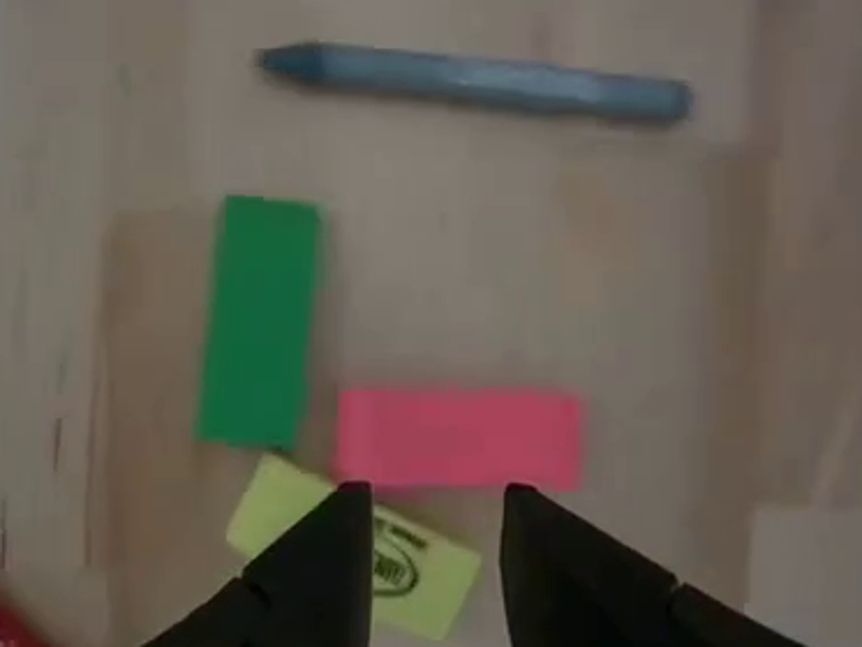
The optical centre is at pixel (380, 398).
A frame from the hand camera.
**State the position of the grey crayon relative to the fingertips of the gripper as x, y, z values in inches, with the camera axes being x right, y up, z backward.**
(0.4, 3.3, -1.6)

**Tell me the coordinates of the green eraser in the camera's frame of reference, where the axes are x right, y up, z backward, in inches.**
(-0.9, 0.6, -5.8)

